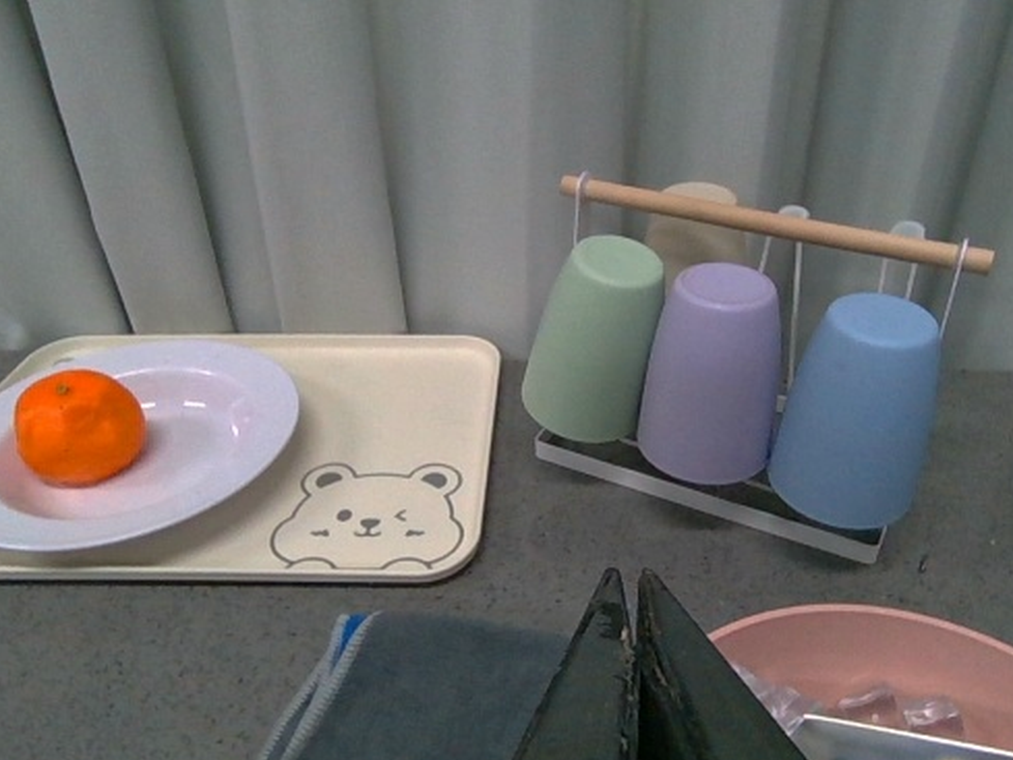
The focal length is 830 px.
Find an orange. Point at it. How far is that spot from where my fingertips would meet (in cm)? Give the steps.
Where the fingertips would meet: at (604, 590), depth: about 10.0 cm
Orange: at (79, 423), depth: about 51.3 cm
Forward = object depth - fingertip depth = 51.3 - 10.0 = 41.3 cm
Right of the fingertips: about -29.6 cm
Down from the fingertips: about -1.1 cm
Total distance = sqrt(forward^2 + right^2 + down^2) = sqrt(41.3^2 + (-29.6)^2 + (-1.1)^2) = 50.8 cm
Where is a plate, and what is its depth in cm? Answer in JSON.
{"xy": [208, 437], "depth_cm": 58.3}
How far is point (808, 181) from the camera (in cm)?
63.9
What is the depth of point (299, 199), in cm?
59.7
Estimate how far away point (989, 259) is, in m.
0.413
